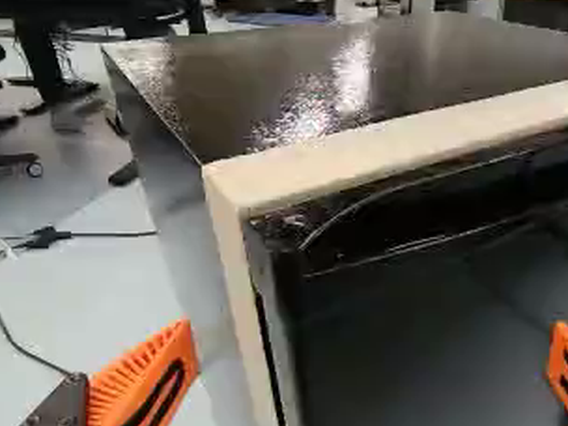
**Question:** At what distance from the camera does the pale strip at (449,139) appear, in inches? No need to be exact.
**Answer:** 9

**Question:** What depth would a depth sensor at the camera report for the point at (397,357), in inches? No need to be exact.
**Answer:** 9

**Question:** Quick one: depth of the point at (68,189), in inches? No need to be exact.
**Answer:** 85

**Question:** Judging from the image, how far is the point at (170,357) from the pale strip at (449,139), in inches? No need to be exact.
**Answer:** 7

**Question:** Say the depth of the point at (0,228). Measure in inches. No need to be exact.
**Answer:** 74

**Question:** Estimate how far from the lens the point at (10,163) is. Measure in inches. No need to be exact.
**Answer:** 91

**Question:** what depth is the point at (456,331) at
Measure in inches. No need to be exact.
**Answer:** 9

